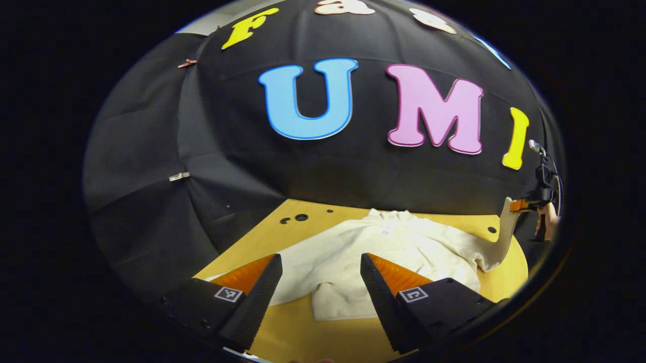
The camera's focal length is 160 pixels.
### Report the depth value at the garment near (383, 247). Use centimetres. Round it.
45 cm

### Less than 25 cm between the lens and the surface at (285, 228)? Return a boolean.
False

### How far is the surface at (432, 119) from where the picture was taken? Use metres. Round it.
0.37 m

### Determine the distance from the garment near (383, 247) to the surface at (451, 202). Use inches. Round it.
15 in

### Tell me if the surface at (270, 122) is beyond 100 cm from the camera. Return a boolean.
False

